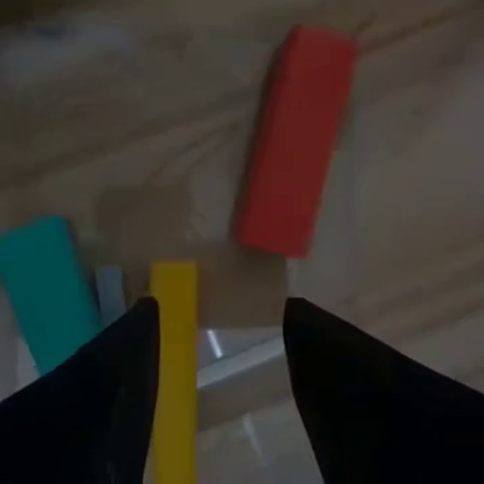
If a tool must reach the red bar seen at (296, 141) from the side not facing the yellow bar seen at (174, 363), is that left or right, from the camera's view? right
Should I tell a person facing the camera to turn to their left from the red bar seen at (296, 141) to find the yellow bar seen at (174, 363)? no
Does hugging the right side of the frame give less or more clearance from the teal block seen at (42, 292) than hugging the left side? more
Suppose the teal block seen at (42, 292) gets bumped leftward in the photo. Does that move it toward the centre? no
